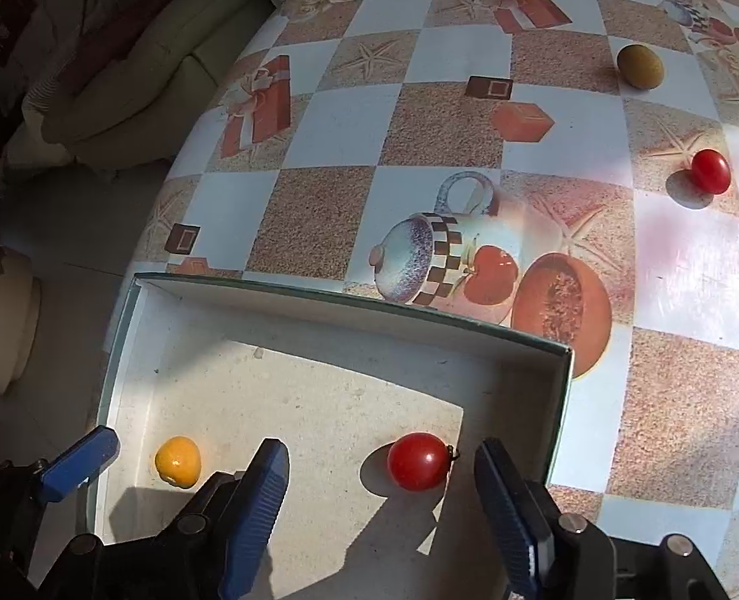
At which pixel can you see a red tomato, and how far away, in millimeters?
(419, 462), 124 millimeters

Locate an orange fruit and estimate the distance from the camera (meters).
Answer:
(178,462), 0.165 meters

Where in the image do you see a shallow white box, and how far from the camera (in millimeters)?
(339, 312), 151 millimeters

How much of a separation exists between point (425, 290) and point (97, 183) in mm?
1983

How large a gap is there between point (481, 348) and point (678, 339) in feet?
0.28

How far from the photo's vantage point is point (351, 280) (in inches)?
7.12

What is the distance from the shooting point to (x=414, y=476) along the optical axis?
0.405ft

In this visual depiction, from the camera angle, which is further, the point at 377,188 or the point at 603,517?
the point at 377,188

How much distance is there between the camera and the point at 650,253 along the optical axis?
0.14m

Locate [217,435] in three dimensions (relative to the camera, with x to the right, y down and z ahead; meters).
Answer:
(-0.076, 0.066, 0.176)

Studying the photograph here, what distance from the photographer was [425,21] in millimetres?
231

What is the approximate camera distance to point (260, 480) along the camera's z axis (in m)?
0.09

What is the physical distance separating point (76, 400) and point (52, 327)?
1.524ft

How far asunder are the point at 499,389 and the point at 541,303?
0.04 meters

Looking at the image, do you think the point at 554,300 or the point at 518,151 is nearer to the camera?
the point at 554,300

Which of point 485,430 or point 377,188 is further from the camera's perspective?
point 377,188

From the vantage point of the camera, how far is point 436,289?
0.16m

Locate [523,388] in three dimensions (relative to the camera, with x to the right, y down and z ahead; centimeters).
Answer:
(5.8, 3.2, 13.7)

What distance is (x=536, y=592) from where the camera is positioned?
0.06m

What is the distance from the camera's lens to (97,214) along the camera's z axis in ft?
4.65
